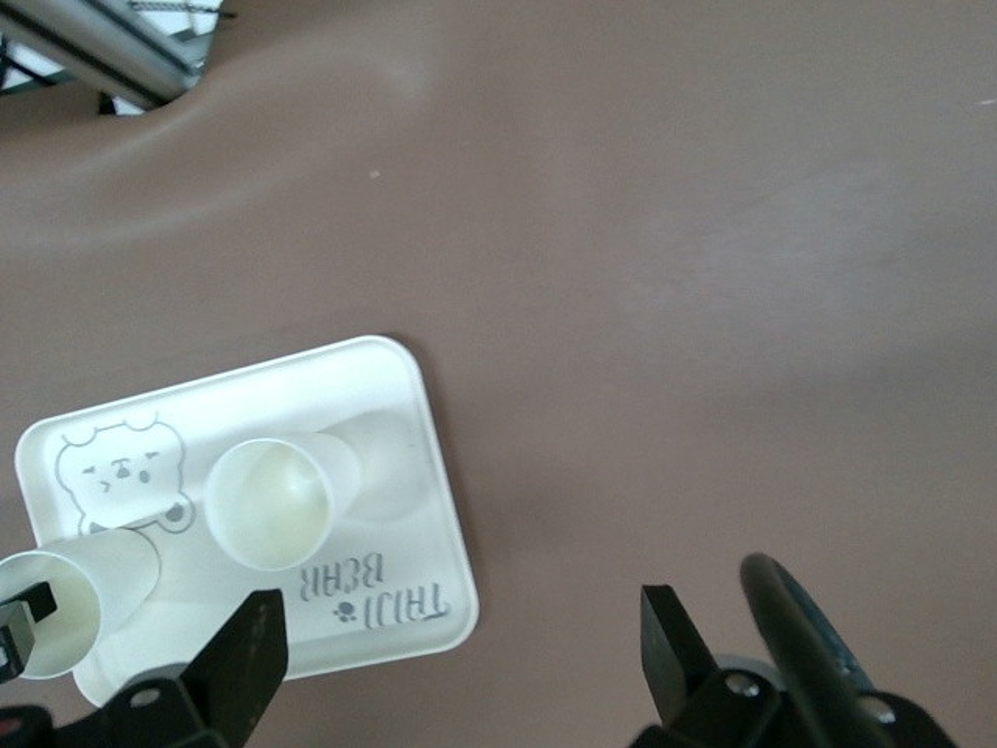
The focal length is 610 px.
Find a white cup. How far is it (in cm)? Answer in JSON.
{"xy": [278, 494], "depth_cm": 41.3}
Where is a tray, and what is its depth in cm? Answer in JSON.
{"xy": [385, 592], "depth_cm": 42.1}
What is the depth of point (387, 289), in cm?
40.9
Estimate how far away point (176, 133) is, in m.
0.42
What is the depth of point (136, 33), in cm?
36.5
